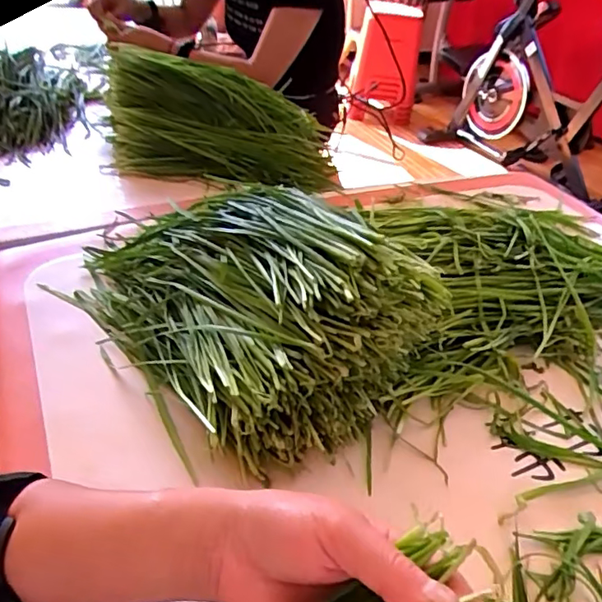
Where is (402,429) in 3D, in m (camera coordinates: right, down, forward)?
(0.081, 0.102, 0.431)

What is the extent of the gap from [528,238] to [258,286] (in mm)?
319

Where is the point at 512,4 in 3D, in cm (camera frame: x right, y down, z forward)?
(96.0, -134.4, 245.7)

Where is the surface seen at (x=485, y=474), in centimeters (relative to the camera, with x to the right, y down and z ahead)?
(14.1, 13.2, 41.3)

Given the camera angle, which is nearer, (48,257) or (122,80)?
(48,257)

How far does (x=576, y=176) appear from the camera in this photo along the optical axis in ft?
8.446

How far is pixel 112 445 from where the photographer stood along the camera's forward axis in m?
0.417

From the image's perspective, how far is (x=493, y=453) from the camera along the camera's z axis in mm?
431

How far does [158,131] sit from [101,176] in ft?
0.321

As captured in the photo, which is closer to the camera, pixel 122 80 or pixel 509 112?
pixel 122 80

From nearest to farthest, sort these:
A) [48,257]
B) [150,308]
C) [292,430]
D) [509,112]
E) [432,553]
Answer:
[432,553] → [292,430] → [150,308] → [48,257] → [509,112]

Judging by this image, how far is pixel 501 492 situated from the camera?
0.400m

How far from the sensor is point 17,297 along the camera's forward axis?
53.9cm

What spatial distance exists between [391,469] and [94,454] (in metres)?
0.227

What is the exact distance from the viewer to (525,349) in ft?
1.695

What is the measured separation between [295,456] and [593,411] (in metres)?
0.273

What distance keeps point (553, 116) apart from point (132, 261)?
97.41 inches

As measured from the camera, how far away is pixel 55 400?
1.442ft

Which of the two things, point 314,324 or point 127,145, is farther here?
point 127,145

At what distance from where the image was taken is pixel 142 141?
0.738 meters

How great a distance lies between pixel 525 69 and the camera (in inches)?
96.37

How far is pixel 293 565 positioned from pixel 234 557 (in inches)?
1.23

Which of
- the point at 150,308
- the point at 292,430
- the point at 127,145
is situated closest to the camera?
the point at 292,430
